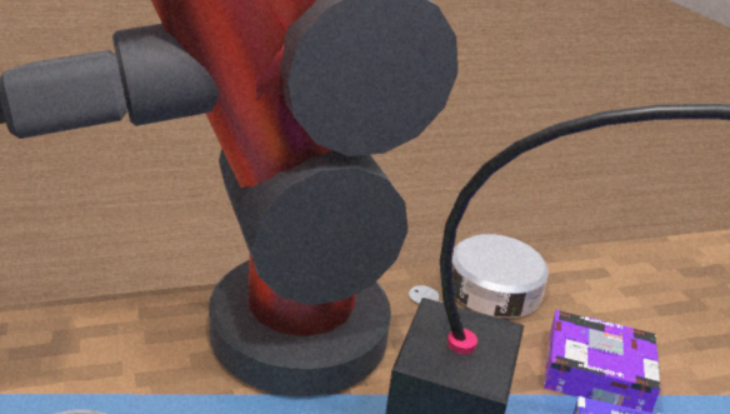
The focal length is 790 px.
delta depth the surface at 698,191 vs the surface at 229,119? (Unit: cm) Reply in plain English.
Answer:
I'd say 192.9 centimetres.
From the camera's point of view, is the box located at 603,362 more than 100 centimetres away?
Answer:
No.
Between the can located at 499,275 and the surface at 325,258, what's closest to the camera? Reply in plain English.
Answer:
Should be the surface at 325,258.
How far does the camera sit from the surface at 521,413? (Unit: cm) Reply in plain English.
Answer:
Around 59.4 centimetres.
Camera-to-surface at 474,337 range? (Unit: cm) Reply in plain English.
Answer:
Somewhere near 50.6 centimetres.
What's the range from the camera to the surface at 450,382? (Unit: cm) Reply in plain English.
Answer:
Maybe 47.7 centimetres.
